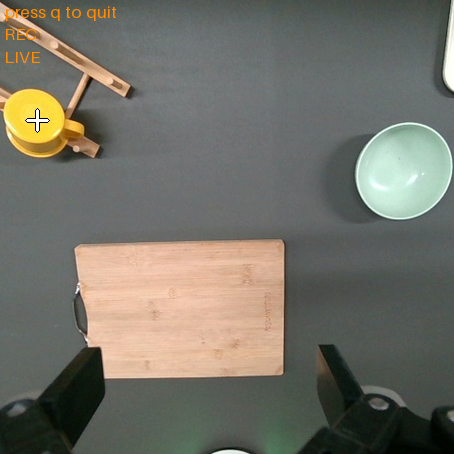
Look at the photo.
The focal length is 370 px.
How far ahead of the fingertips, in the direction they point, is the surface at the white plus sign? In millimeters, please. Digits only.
294
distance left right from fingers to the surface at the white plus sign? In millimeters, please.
230 left
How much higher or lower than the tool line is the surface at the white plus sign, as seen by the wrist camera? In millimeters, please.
171 up
